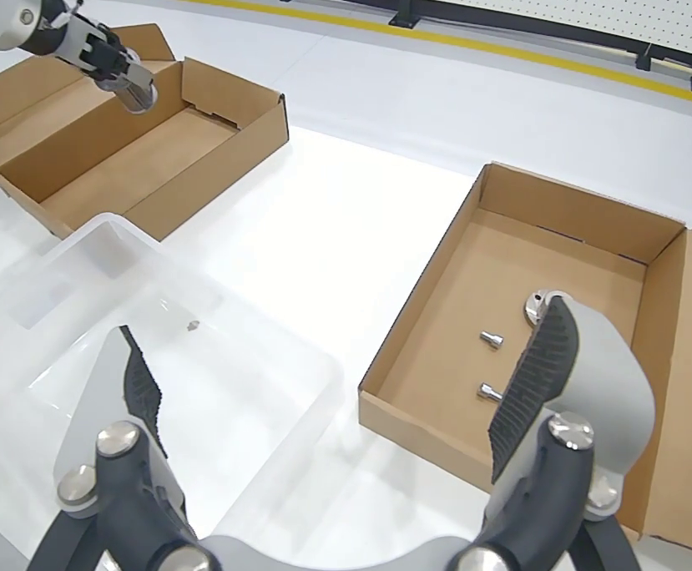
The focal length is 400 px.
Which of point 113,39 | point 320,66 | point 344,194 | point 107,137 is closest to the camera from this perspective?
point 113,39

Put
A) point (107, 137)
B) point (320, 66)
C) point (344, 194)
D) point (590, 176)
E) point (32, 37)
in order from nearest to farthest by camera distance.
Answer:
1. point (32, 37)
2. point (344, 194)
3. point (107, 137)
4. point (590, 176)
5. point (320, 66)

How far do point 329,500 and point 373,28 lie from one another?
1.859 m

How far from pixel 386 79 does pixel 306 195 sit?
1167mm

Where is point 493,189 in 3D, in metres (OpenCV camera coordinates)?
(0.166, -0.107, 0.444)

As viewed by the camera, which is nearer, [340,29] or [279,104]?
[279,104]

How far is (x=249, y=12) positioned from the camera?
183.2 centimetres

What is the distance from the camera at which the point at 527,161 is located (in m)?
1.177

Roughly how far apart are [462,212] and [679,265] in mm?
201

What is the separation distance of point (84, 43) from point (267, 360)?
0.344m

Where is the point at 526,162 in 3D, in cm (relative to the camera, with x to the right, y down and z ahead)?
(54.2, -36.7, 117.8)

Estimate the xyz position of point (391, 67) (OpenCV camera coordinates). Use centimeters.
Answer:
(16.8, -83.0, 149.3)

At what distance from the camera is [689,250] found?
0.342 meters

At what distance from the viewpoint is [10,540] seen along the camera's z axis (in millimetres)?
312

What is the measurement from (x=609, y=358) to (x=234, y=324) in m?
0.345

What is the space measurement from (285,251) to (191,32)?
5.975 ft

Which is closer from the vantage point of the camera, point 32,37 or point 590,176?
point 32,37

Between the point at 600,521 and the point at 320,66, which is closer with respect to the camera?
the point at 600,521

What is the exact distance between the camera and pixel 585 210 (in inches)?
16.01

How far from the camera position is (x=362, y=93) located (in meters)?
1.419

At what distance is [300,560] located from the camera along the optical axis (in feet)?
0.968

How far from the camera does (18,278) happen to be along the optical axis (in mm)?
350

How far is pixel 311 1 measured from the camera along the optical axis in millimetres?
1834
